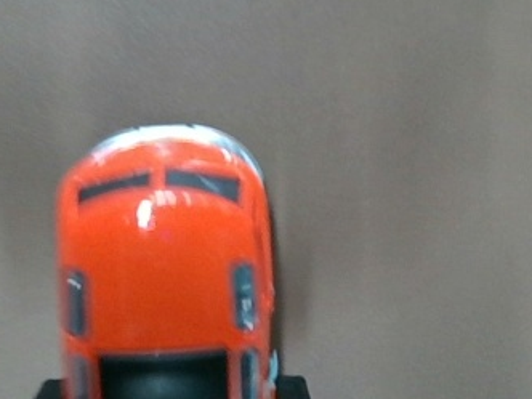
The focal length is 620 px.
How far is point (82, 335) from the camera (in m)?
0.135
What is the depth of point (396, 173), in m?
0.172
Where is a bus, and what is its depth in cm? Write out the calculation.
Pixel: (165, 265)
Edge pixels: (62, 343), (270, 336)
Size in the image = sqrt((270 - 62)^2 + (343 - 336)^2) = 208 px
Real size ≈ 4.7 cm
Distance = focal length * real size / size in the image = 620 * 4.7 / 208 = 14.0 cm
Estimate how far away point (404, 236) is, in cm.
17.4
